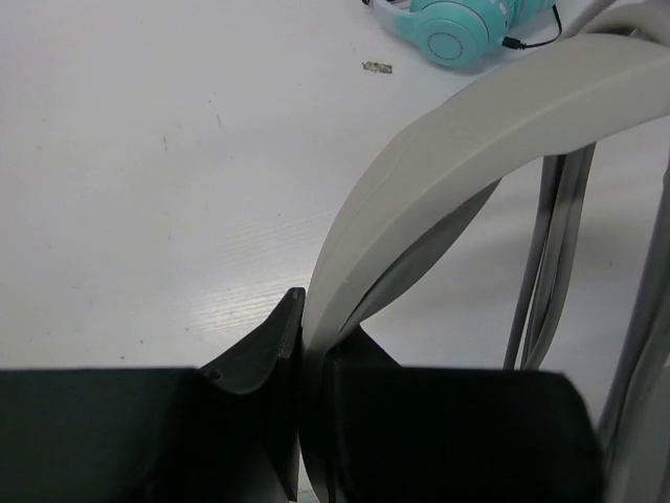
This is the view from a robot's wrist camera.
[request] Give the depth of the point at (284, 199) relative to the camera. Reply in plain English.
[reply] The point at (284, 199) lies at roughly 416 millimetres from the camera.
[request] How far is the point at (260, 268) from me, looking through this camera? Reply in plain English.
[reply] The range from the camera to the point at (260, 268) is 412 millimetres.
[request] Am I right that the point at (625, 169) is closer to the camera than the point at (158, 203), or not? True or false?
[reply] True.
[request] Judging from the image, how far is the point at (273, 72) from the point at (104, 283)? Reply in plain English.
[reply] The segment joining the point at (273, 72) and the point at (104, 283) has a length of 286 millimetres.
